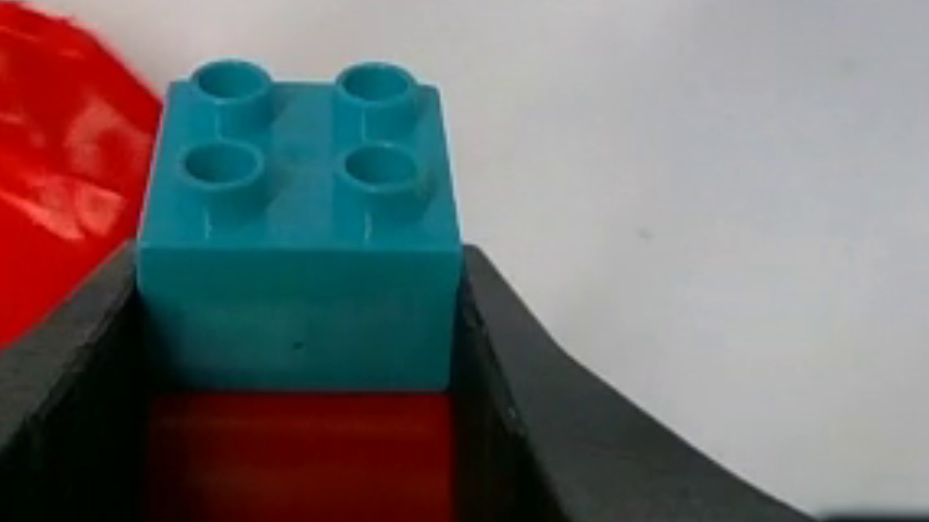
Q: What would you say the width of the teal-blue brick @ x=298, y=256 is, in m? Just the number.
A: 0.031
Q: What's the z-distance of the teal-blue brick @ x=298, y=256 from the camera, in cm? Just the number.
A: 12.3
